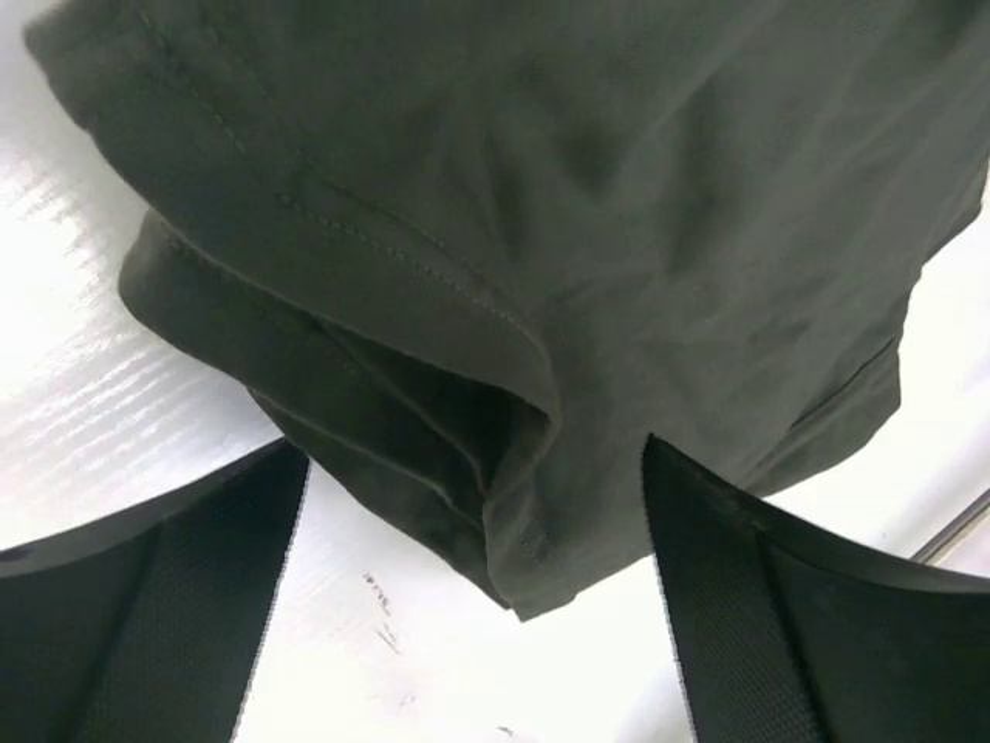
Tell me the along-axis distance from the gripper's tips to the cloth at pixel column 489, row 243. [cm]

Close to 5.5 centimetres.

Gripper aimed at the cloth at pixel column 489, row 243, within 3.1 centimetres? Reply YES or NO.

YES

